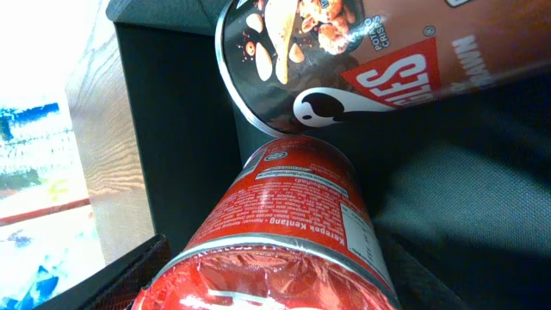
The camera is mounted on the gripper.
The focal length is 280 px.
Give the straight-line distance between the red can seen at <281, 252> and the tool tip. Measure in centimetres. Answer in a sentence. The gap between the jaw tips and the red can seen at <281, 252> is about 3.1 cm.
